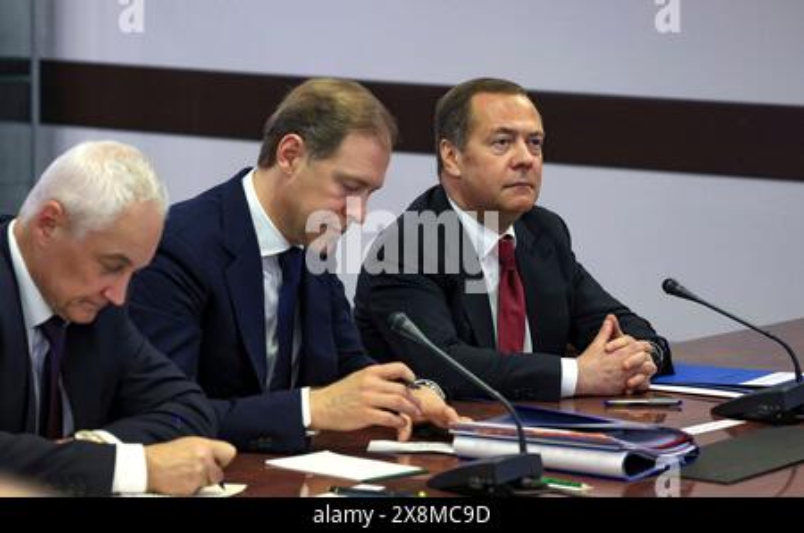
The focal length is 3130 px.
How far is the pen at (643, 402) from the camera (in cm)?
671.5
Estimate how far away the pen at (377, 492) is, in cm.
484.6
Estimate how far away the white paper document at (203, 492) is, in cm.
488.7
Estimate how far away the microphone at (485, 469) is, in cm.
489.5
